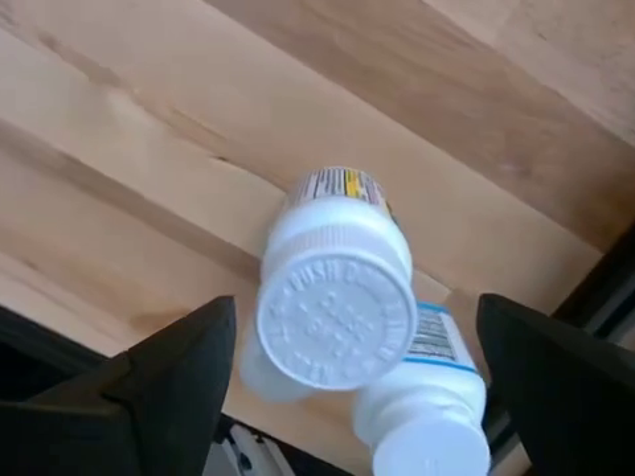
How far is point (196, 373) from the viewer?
80 mm

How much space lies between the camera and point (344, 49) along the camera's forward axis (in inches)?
6.64

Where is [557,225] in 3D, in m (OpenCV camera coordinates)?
(0.110, -0.006, 0.194)

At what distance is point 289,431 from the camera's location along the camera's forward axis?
0.243m

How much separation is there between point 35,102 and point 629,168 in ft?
0.833

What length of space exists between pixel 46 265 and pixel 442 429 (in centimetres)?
19.1

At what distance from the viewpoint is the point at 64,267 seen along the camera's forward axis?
207 mm

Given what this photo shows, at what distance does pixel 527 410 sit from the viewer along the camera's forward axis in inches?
3.31

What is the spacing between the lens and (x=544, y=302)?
21.0 centimetres

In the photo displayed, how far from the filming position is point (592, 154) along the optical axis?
0.182m

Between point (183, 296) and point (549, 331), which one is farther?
point (183, 296)

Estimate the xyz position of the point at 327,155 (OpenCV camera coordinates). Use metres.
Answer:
(0.004, -0.035, 0.185)

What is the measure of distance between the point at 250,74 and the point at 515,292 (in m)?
0.158

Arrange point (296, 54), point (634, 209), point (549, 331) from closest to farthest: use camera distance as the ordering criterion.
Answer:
point (549, 331) < point (296, 54) < point (634, 209)

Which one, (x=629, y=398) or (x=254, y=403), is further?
(x=254, y=403)

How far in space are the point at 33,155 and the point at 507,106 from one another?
7.98 inches

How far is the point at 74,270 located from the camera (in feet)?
0.682

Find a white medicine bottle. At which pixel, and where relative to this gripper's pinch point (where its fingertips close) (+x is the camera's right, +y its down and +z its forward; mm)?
(334, 311), offset (-8, -2, -6)
